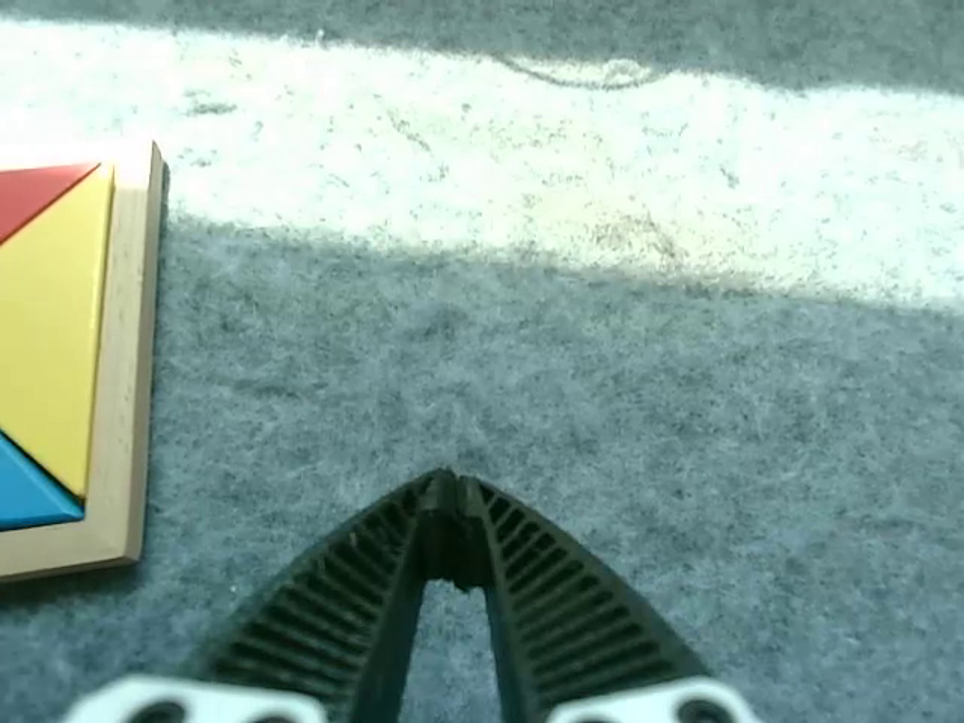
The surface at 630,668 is 7.3 centimeters above the table.
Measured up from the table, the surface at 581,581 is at 6.3 centimeters.
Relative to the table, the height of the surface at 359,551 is 5.7 centimeters.
